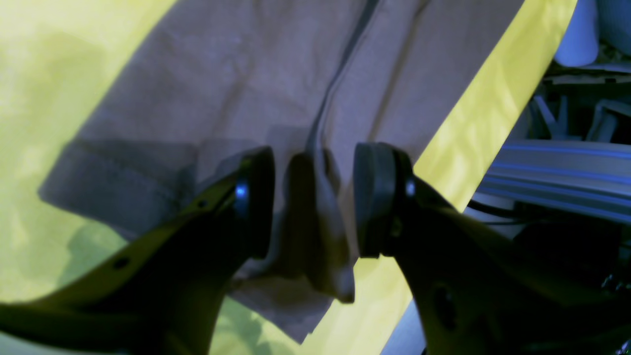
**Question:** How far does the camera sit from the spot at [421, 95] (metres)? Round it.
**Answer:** I'd estimate 0.18 metres.

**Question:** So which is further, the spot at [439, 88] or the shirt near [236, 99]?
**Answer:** The more distant is the spot at [439, 88].

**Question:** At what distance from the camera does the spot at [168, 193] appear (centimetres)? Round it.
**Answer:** 13 centimetres or so.

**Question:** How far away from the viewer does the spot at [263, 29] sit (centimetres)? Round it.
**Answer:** That's 13 centimetres.

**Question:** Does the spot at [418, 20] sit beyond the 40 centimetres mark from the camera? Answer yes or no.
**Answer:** no

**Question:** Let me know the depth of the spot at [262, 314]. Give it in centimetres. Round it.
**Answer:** The depth is 15 centimetres.

